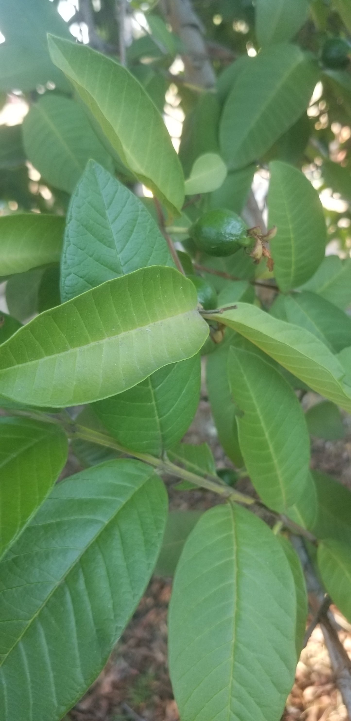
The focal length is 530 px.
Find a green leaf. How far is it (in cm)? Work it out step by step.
Location: (123, 117)
Edge pixels: (51, 35), (183, 200)
Size in the image = √((183 − 51)² + (200 − 35)²) = 211 px
Physical size ≈ 8.2 cm
Depth = focal length × physical size ÷ size in the image = 530 × 8.2 ÷ 211 = 20.6 cm
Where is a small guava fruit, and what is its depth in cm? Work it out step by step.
Location: (219, 233)
Edge pixels: (189, 230), (251, 238)
Size in the image = √((251 − 189)² + (238 − 230)²) = 63 px
Physical size ≈ 2.8 cm
Depth = focal length × physical size ÷ size in the image = 530 × 2.8 ÷ 63 = 23.6 cm
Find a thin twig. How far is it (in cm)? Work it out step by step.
Location: (184, 474)
Edge pixels: (67, 429), (314, 537)
Size in the image = √((314 − 67)² + (537 − 429)²) = 270 px
Physical size ≈ 12.0 cm
Depth = focal length × physical size ÷ size in the image = 530 × 12.0 ÷ 270 = 23.6 cm
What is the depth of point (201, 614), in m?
0.208
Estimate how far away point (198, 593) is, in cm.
21.1
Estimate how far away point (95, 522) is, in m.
0.202
